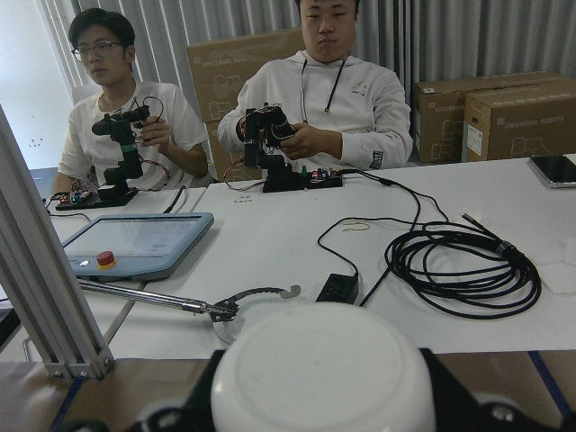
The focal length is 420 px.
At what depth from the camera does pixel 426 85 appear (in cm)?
289.1

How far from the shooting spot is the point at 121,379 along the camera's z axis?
0.45 meters

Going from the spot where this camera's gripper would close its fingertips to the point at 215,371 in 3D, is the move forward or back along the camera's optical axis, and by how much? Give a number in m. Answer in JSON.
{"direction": "back", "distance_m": 0.029}

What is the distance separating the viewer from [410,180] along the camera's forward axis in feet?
3.25

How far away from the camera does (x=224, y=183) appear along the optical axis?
1.12m

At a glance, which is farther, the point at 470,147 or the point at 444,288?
the point at 470,147

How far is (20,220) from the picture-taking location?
365mm

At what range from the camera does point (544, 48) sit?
2.90 meters

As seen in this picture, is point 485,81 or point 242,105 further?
point 485,81

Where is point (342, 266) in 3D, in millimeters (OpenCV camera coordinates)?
(90, 88, 721)

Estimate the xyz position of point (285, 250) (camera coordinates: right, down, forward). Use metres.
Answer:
(-0.008, 0.065, 0.788)

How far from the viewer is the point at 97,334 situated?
1.488 ft

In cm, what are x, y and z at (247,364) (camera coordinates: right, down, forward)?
(-1.2, 4.1, 11.6)

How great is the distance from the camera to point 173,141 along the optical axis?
1475 millimetres

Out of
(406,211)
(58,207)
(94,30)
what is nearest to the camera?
(406,211)

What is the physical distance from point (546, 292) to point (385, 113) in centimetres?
82.5

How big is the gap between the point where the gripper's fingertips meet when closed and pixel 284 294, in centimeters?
50.5

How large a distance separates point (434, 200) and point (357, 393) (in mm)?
839

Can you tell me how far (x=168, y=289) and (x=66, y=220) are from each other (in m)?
0.47

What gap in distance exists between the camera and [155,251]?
782 mm

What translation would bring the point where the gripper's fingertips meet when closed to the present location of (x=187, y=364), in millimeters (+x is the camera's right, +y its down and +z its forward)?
(-124, 107, 301)

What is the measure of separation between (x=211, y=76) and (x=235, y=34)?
520 millimetres

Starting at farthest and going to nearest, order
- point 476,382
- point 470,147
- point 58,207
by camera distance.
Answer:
point 470,147
point 58,207
point 476,382

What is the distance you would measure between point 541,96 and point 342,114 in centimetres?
168.2

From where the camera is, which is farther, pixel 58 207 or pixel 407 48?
pixel 407 48

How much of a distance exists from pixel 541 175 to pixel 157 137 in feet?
3.15

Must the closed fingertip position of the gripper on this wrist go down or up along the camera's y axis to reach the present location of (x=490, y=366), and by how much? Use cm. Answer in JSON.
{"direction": "down", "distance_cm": 9.1}
